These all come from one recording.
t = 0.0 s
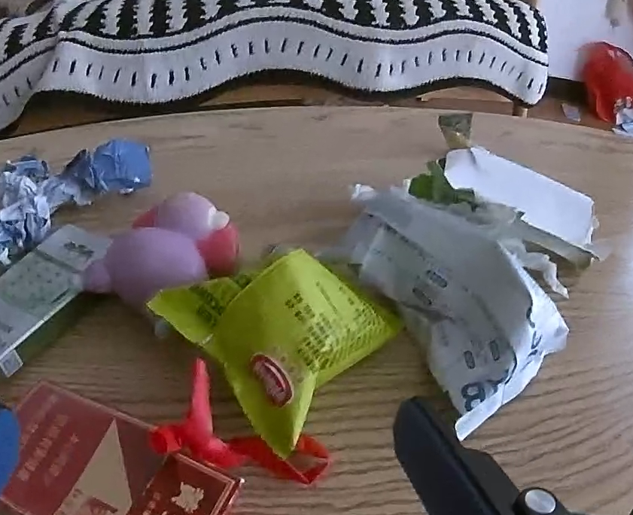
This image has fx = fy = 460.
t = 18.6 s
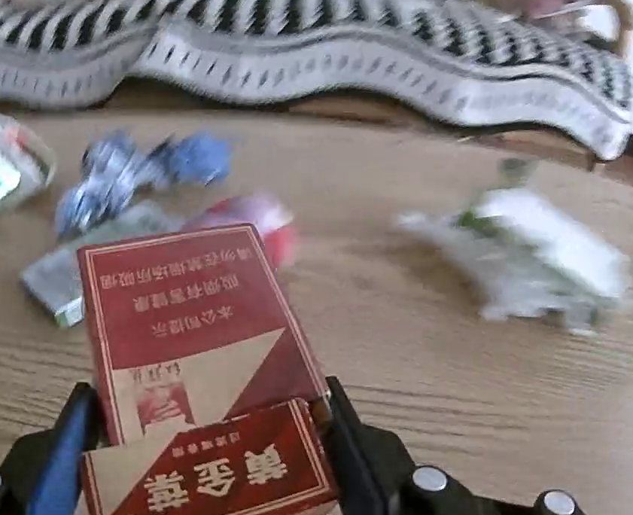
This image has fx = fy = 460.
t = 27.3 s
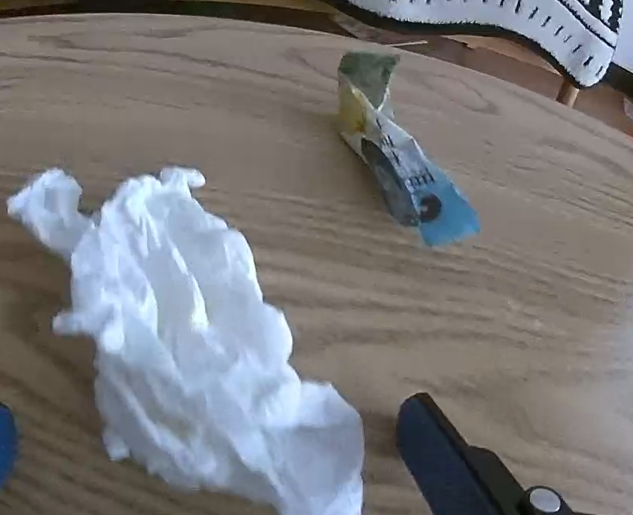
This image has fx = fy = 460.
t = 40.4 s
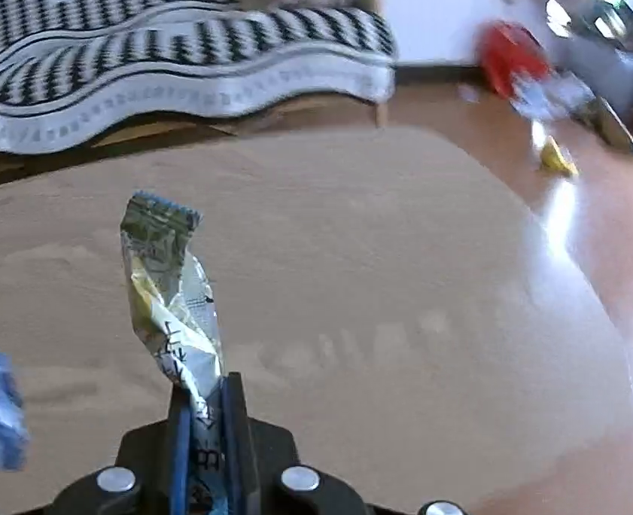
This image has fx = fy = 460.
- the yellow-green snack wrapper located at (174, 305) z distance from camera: 107 mm.
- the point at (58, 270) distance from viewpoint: 421 mm.
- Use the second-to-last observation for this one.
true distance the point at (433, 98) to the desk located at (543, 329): 132 mm.
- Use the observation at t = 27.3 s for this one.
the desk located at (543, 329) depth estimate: 152 mm.
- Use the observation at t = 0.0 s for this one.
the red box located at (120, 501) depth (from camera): 119 mm.
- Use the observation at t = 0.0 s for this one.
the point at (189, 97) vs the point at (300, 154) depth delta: 467 mm.
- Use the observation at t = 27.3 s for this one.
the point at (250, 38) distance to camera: 236 mm.
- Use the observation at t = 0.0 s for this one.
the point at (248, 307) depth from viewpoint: 160 mm.
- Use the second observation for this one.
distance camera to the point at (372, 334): 246 mm.
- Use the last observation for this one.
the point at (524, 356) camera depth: 355 mm.
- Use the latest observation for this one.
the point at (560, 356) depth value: 354 mm.
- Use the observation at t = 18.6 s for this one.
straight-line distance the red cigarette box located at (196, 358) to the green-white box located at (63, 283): 168 mm.
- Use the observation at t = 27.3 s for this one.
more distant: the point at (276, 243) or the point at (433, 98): The point at (433, 98).
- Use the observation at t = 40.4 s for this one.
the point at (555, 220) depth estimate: 1357 mm.
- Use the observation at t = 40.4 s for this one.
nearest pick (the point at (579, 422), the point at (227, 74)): The point at (579, 422).
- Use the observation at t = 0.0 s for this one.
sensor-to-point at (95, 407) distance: 143 mm.
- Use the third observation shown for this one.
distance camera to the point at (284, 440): 92 mm.
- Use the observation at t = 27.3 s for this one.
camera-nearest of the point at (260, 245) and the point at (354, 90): The point at (260, 245).
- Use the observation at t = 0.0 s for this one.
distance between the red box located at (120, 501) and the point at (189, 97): 805 mm.
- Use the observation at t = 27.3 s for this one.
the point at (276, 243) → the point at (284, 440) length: 73 mm.
